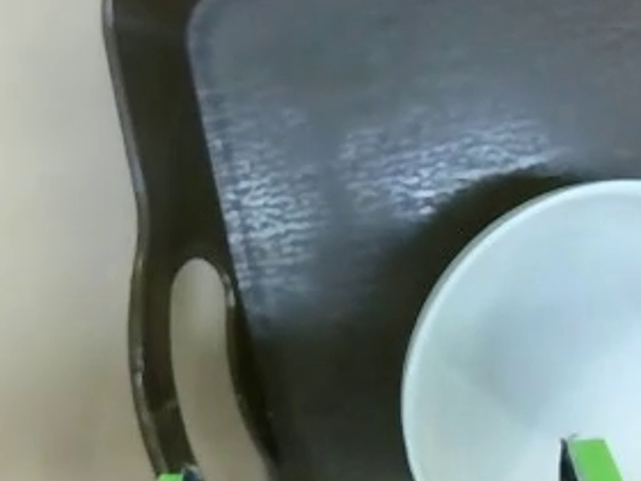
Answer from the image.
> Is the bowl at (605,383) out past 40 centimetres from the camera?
Nope
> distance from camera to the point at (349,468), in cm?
25.3
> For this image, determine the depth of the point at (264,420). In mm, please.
251
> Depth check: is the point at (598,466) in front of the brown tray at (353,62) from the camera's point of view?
Yep
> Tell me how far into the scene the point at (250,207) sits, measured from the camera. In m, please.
0.243
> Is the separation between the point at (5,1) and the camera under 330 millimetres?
Yep
